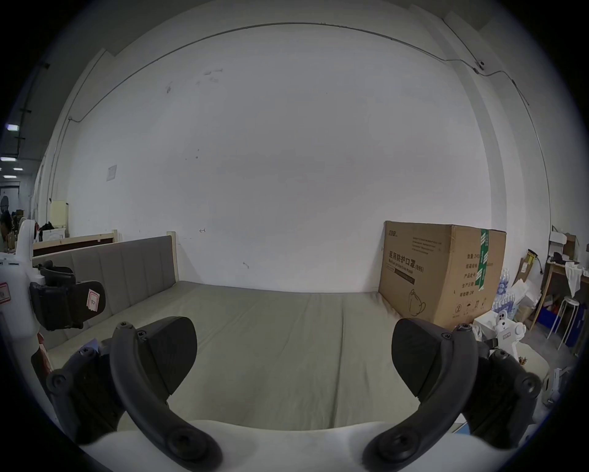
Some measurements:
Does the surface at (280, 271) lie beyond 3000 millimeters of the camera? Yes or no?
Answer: no
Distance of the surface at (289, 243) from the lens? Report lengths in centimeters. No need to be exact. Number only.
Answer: 110
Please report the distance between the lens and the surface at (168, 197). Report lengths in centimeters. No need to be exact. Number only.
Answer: 111
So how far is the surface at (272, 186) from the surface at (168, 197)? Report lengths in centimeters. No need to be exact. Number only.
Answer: 84
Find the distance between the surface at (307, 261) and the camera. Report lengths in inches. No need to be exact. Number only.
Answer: 43
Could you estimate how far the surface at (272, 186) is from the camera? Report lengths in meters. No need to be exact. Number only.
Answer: 1.07
